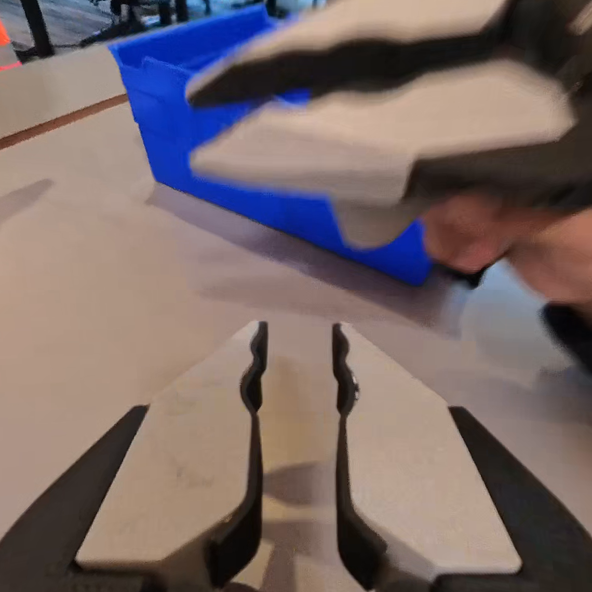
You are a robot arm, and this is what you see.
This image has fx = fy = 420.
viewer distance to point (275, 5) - 424.6 cm
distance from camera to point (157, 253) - 33.4 cm
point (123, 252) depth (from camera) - 33.2 cm
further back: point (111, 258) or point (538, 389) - point (111, 258)
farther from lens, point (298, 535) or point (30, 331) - point (30, 331)
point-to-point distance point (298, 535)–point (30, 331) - 20.6 cm
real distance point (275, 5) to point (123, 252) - 464.7 cm
